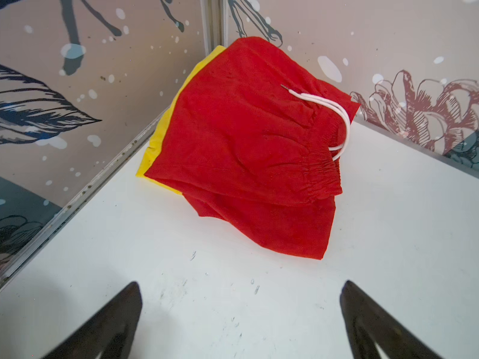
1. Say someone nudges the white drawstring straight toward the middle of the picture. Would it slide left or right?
left
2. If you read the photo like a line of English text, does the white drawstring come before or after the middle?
after
